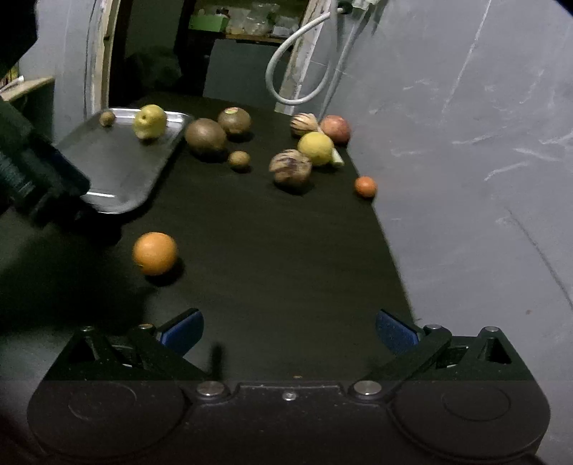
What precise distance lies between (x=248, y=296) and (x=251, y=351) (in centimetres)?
5.0

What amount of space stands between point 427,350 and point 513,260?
155mm

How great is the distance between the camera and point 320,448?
3.7cm

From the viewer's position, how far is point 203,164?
346mm

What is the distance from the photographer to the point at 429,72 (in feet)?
0.912

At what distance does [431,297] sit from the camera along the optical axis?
246 mm

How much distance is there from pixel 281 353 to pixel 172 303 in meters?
0.094

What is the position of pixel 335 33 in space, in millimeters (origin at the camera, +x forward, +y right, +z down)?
(641, 142, -667)

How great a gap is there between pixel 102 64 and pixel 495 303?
1.217 m

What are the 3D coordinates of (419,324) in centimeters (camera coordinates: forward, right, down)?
(25.3, 13.8, 8.3)

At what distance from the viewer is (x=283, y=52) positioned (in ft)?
1.954

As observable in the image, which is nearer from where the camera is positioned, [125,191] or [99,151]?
[125,191]

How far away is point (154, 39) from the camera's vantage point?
1349mm

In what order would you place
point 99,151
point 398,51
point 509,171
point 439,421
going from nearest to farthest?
point 439,421, point 509,171, point 99,151, point 398,51

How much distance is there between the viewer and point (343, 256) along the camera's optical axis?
0.294m

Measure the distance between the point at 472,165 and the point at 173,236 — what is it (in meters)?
0.302

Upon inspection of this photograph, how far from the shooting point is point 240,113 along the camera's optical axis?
0.409m

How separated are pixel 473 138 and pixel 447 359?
0.237 meters

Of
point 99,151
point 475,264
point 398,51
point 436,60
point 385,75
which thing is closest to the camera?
point 475,264

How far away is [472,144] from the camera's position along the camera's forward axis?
211 millimetres

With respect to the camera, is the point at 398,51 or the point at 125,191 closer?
the point at 125,191

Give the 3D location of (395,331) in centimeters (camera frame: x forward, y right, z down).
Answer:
(11.2, 4.8, 3.9)

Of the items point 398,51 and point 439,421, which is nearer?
point 439,421
